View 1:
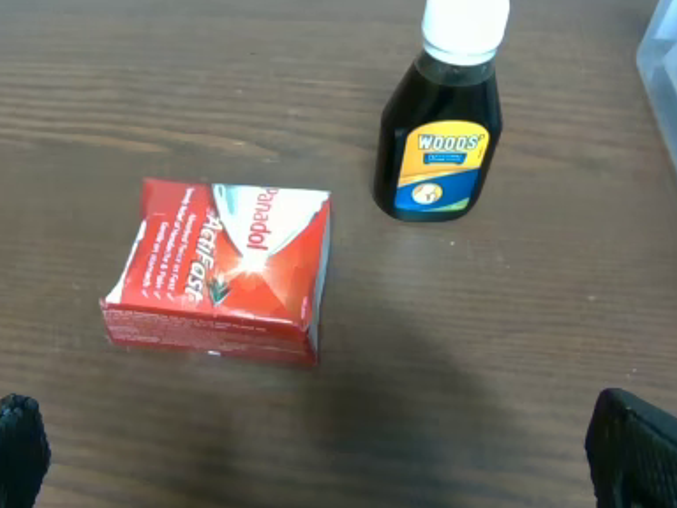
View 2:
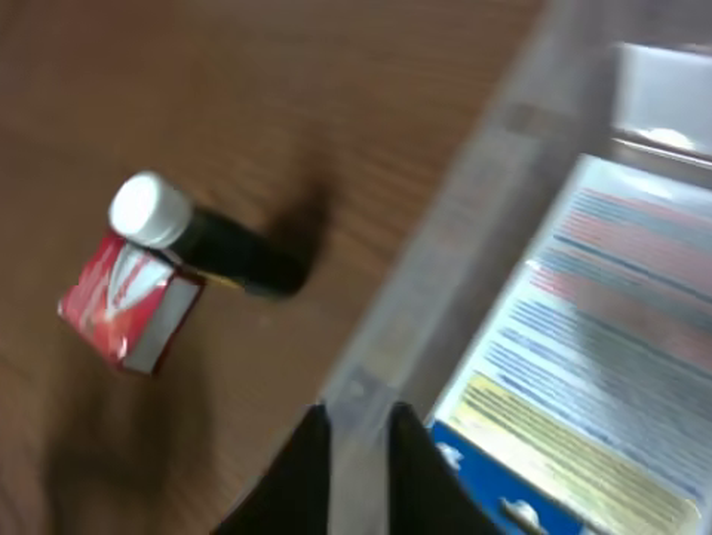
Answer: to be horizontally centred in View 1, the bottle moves left.
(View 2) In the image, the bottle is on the left.
